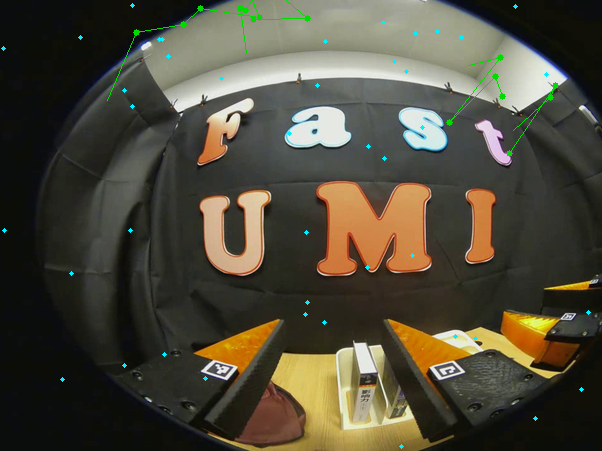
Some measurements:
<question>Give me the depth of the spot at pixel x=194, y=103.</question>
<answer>around 32.4 inches</answer>
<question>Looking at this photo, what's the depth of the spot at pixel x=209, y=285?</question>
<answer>around 27.8 inches</answer>
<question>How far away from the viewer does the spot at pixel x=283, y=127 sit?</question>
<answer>around 26.1 inches</answer>
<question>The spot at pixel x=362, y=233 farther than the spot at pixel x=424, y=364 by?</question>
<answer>around 20.1 inches</answer>
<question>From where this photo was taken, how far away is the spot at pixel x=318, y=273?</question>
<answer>around 23.5 inches</answer>
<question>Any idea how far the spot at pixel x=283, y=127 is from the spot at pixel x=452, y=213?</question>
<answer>around 27.5 inches</answer>
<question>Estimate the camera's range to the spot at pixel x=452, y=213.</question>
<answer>around 21.1 inches</answer>
